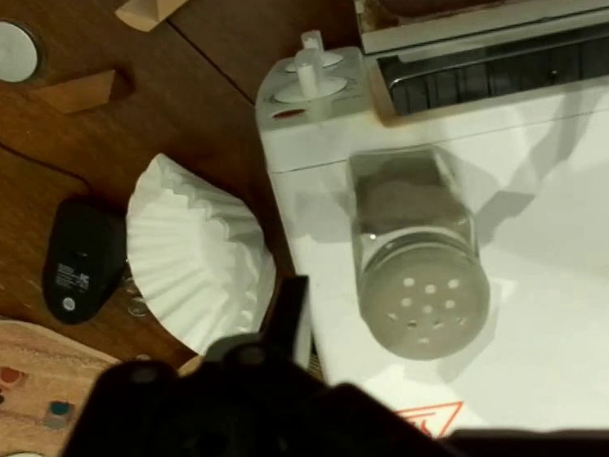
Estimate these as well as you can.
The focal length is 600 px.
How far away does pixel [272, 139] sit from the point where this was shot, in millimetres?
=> 273 millimetres
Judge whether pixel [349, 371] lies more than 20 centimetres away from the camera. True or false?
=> true
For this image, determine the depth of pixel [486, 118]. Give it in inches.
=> 10.4 inches
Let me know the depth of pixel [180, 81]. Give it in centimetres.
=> 46.4 centimetres
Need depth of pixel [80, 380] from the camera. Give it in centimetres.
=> 57.2 centimetres
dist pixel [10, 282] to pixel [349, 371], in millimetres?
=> 356 millimetres
